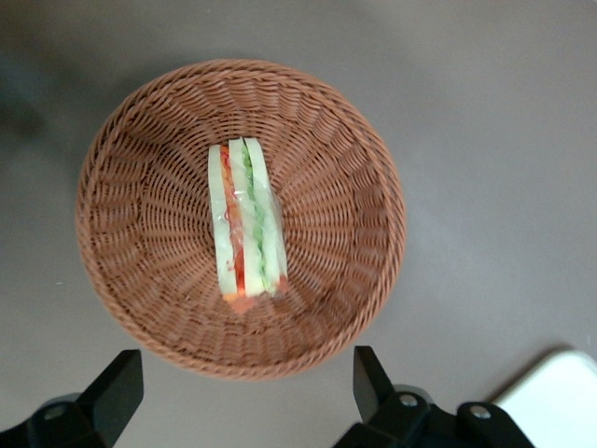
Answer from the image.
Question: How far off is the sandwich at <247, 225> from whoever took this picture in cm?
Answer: 27.7 cm

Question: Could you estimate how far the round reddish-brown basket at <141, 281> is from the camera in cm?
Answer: 36.2 cm

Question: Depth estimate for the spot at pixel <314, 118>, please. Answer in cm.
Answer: 32.1 cm

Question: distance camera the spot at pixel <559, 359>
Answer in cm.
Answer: 41.9 cm

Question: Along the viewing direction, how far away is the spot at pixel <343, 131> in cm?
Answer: 31.2 cm

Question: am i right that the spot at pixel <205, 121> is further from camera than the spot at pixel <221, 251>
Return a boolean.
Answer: true

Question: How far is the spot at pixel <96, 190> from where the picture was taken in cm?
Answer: 31.6 cm

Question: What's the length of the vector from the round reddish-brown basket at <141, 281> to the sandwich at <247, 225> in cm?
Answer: 15.7 cm

